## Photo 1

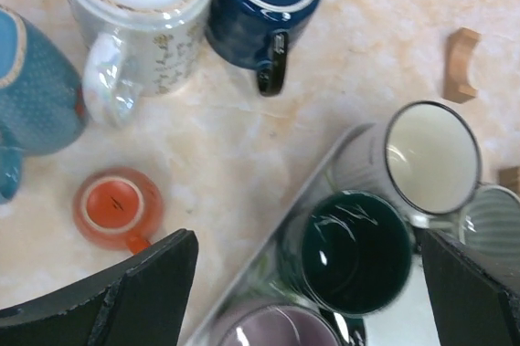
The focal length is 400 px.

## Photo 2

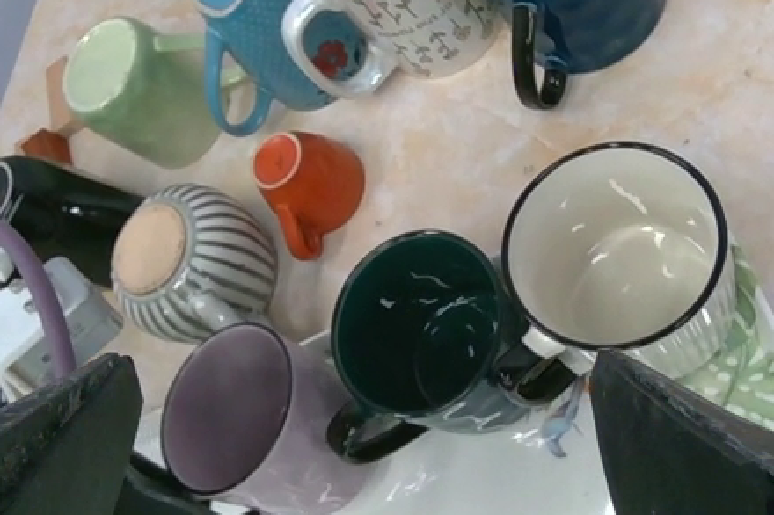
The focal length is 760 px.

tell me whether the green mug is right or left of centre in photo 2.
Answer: left
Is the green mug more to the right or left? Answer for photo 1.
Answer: right
